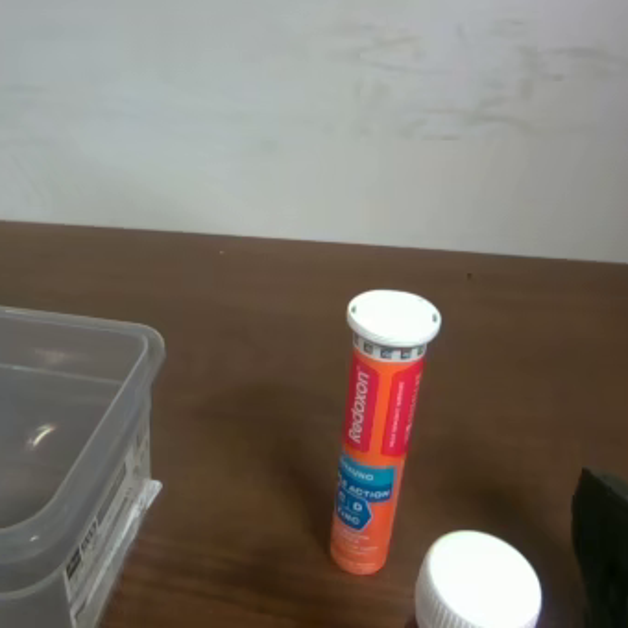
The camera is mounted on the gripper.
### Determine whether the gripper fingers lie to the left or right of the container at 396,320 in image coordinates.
left

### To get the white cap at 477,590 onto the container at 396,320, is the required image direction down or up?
up

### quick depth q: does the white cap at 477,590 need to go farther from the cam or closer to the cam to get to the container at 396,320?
farther

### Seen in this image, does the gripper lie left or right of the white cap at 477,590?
left

